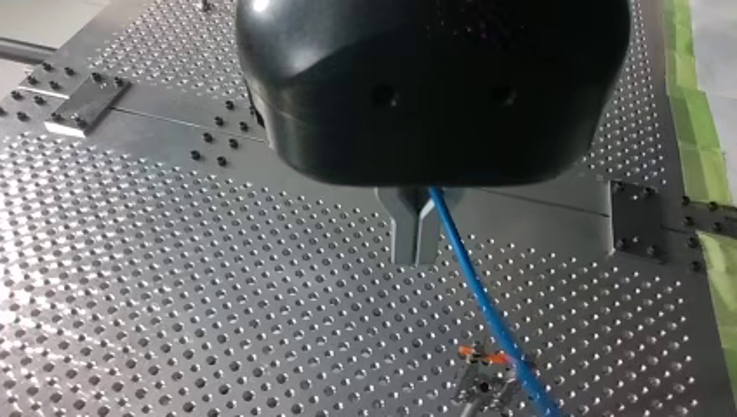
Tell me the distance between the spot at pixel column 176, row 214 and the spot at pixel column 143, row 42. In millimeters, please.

315

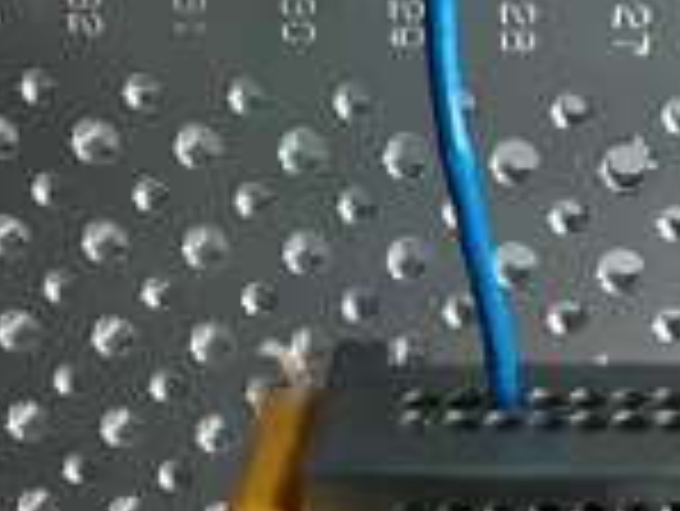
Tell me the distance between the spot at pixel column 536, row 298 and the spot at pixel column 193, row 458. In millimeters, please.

80

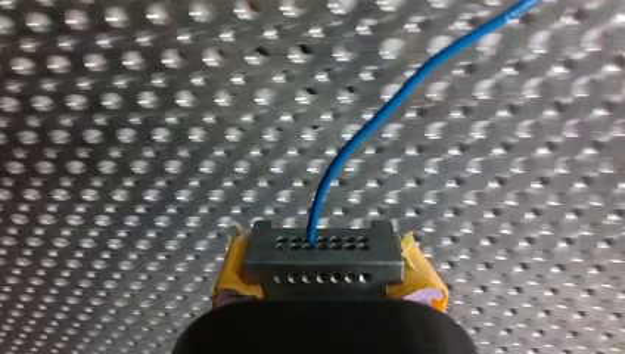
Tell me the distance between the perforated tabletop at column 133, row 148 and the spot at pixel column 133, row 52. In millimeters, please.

56

